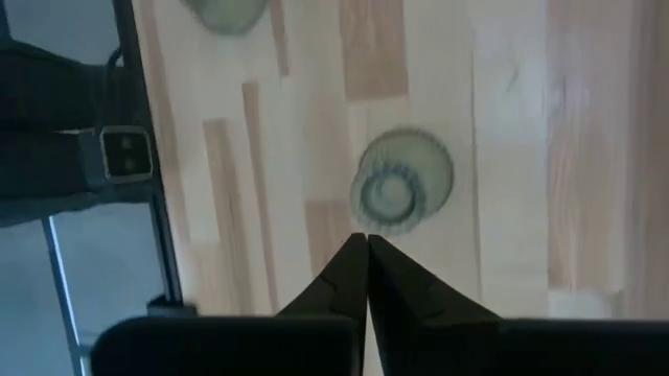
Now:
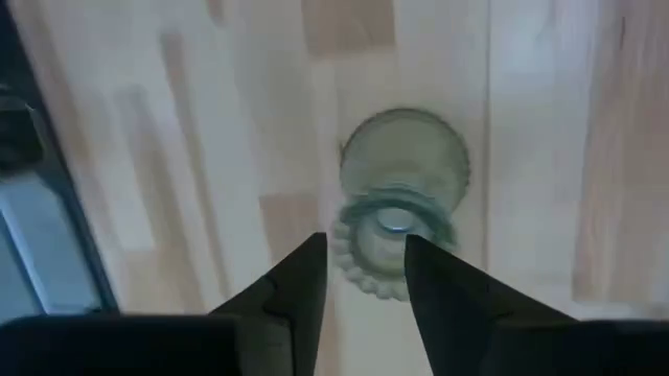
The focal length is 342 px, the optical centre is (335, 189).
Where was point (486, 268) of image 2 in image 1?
[478, 260]
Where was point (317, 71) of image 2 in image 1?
[352, 110]
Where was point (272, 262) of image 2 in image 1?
[310, 255]
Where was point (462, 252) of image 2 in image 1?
[459, 247]
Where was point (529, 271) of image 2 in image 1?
[513, 263]
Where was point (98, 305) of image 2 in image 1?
[165, 292]
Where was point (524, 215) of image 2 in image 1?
[506, 217]
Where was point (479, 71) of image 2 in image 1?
[467, 110]
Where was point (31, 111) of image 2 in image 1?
[146, 134]
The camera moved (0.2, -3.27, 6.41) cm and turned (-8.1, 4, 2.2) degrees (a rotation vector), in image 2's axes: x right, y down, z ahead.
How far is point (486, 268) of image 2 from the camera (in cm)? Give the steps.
In image 1: (478, 260)
Lens distortion: small
With the camera's turn undone = (478, 260) rotated by (8.1, -4, -2.2) degrees = (450, 205)
Disparity in y = 205 - 268 = -63 px
Pixels from centre = 205 - 189 = 16 px
Depth = (focal length · move down - pixels from centre · move ahead) / disparity = (342 · (-3.27) - 16 · 6.41) / (-63) = (-1118.34 - 102.56) / (-63) = -1220.9 / (-63) = 19.4 cm
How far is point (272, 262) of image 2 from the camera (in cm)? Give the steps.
In image 1: (310, 255)
Lens distortion: small
With the camera's turn undone = (310, 255) rotated by (8.1, -4, -2.2) degrees = (288, 208)
Disparity in y = 208 - 262 = -54 px
Pixels from centre = 208 - 189 = 19 px
Depth = (focal length · move down - pixels from centre · move ahead) / disparity = (342 · (-3.27) - 19 · 6.41) / (-54) = (-1118.34 - 121.79) / (-54) = -1240.13 / (-54) = 23.0 cm
